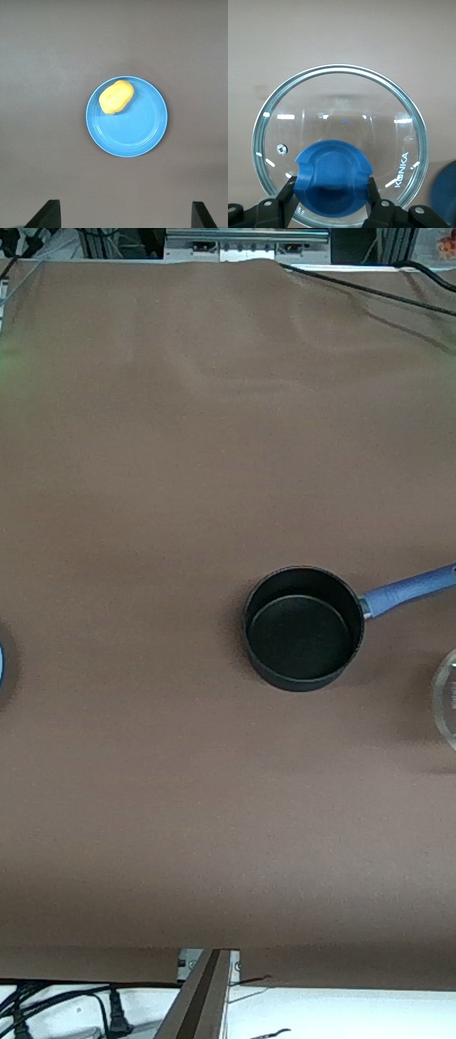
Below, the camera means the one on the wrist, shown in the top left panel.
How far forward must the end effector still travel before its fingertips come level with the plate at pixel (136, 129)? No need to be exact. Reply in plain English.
I'd say 40 cm.

